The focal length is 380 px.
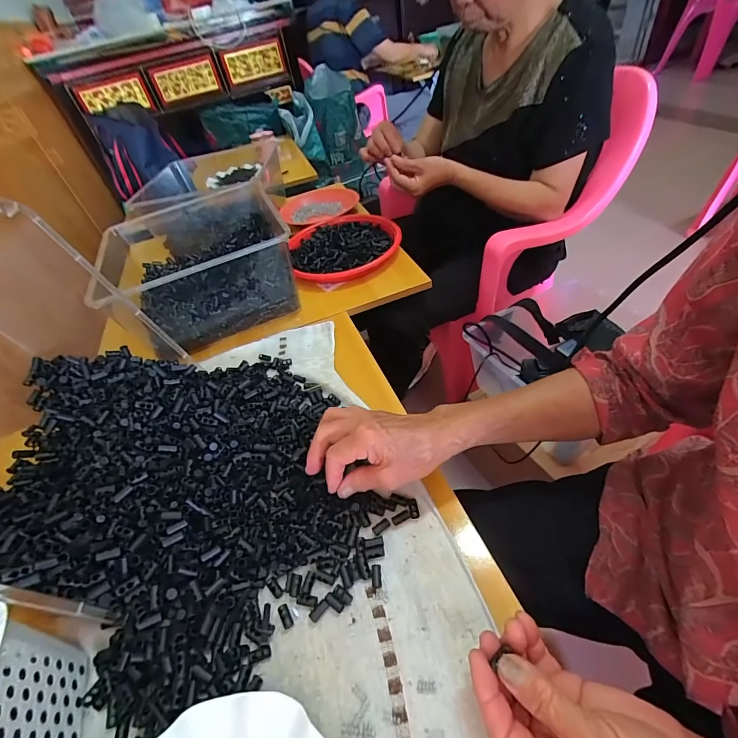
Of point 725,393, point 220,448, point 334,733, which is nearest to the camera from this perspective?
point 725,393

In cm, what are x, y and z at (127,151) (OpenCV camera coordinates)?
(-62.0, -55.8, 96.4)

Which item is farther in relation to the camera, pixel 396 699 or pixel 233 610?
pixel 233 610

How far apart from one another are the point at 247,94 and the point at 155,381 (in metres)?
1.82

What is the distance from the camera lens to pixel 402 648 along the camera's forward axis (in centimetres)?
30.8

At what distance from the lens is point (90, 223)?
1.25 meters

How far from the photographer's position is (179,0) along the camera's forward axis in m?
1.77

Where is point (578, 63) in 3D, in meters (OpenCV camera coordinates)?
(0.350, -0.510, 0.629)

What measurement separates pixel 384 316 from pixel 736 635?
1.797ft

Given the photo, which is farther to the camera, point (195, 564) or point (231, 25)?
point (231, 25)

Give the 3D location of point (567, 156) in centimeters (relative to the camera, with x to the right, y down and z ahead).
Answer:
(36.6, -39.2, 69.4)

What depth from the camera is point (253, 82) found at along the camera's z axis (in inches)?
66.95

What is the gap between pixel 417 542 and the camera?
1.192ft

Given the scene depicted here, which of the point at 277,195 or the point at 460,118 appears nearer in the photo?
the point at 460,118

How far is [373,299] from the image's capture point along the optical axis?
649 mm

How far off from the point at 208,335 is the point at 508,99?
0.73 m

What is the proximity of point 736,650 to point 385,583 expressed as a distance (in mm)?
261

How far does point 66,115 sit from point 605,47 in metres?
1.77

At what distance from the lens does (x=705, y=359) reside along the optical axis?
293 millimetres

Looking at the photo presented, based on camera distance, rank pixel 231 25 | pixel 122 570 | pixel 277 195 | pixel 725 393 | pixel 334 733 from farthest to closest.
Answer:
pixel 231 25 > pixel 277 195 > pixel 122 570 > pixel 334 733 > pixel 725 393

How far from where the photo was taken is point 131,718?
29.4 cm

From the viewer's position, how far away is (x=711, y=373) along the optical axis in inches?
11.61

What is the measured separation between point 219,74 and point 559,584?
2.06 meters
